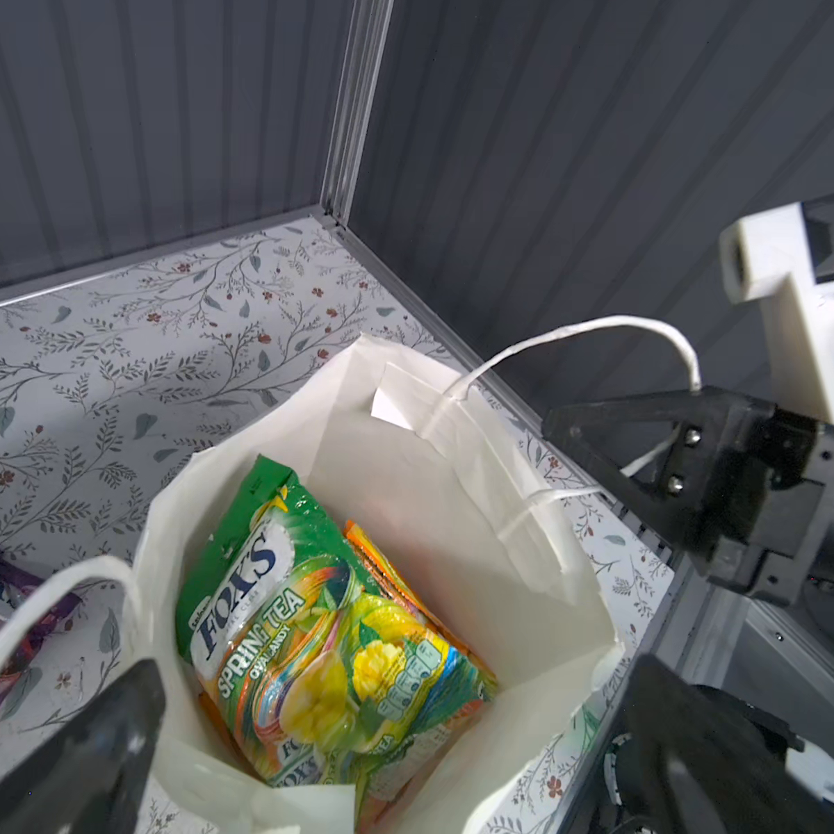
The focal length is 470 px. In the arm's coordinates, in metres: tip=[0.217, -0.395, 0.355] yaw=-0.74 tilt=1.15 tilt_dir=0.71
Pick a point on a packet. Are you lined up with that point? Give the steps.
Packet: at (345, 687)
Where the gripper would land, going straight down: (287, 768)
Offset right in the image ~ 0.022 m
Offset up in the image ~ 0.029 m
Image right, in the arm's axes = (cos(yaw), sin(yaw)) = (cos(-0.74), sin(-0.74)) = (0.738, -0.674)
Image up, in the arm's axes = (-sin(yaw), cos(yaw)) = (0.674, 0.738)
Move = offset right * image right + offset up * image up = 0.022 * (0.738, -0.674) + 0.029 * (0.674, 0.738) = (0.036, 0.007) m
Target = tip + move = (0.217, -0.395) + (0.036, 0.007) = (0.253, -0.388) m
Distance to move = sqrt(0.036**2 + 0.007**2) = 0.037 m
Lined up (within 0.02 m)? 0.037 >= 0.02, so no
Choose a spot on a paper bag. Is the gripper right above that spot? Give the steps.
Paper bag: at (447, 496)
Where the gripper would land, going straight down: (287, 768)
Offset right in the image ~ 0.077 m
Offset up in the image ~ 0.130 m
Image right, in the arm's axes = (cos(yaw), sin(yaw)) = (cos(-0.74), sin(-0.74)) = (0.738, -0.674)
Image up, in the arm's axes = (-sin(yaw), cos(yaw)) = (0.674, 0.738)
Move = offset right * image right + offset up * image up = 0.077 * (0.738, -0.674) + 0.130 * (0.674, 0.738) = (0.144, 0.044) m
Target = tip + move = (0.217, -0.395) + (0.144, 0.044) = (0.361, -0.351) m
Distance to move = sqrt(0.144**2 + 0.044**2) = 0.151 m
Lined up (within 0.02 m)? 0.151 >= 0.02, so no
